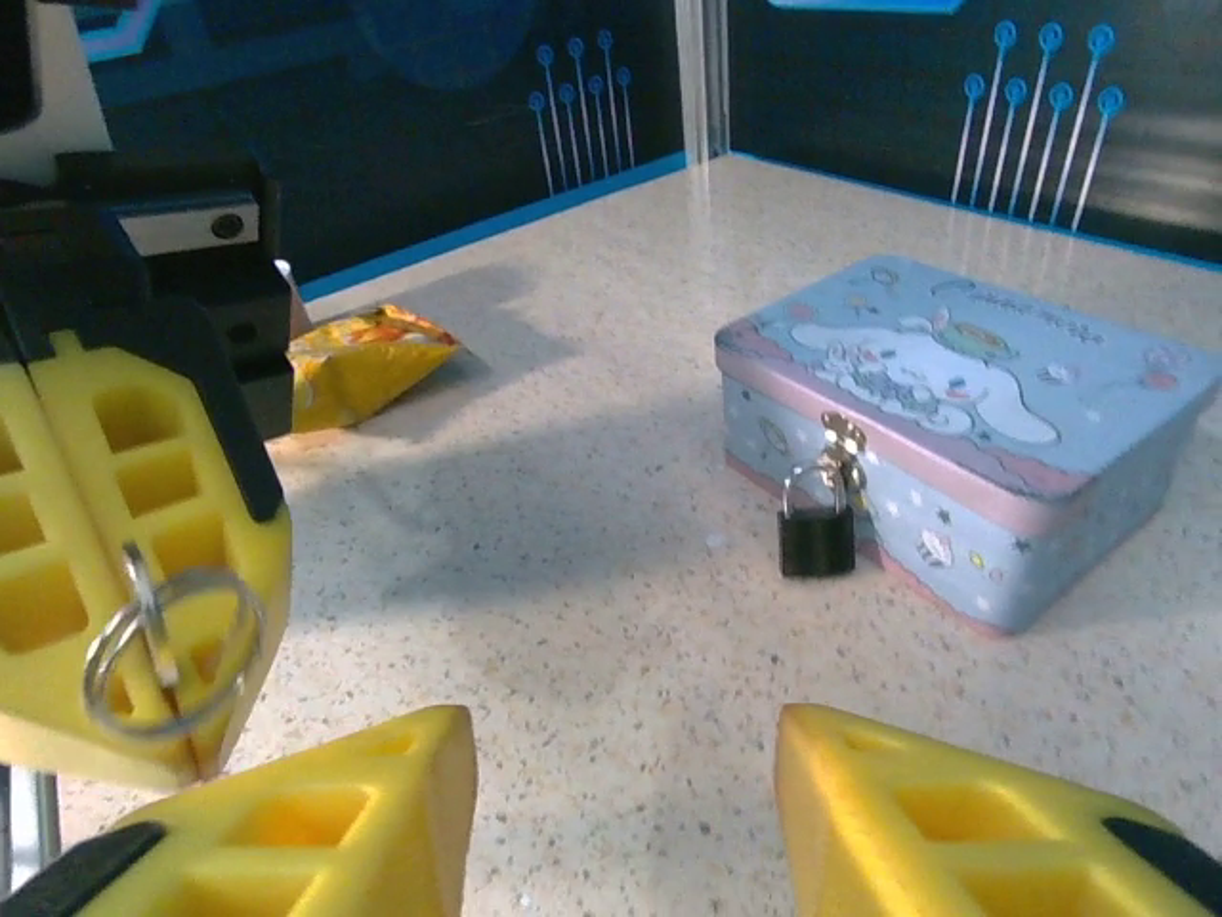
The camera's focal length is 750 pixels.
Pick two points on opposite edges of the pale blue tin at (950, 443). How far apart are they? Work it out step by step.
Actual size ~ 19.5 cm
Edge pixels: (721, 373), (1155, 507)
Size in pixels = sqrt((1155 - 721)**2 + (507 - 373)**2) = 454 px
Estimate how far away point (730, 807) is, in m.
0.253
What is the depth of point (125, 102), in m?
0.567
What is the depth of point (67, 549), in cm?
10.0
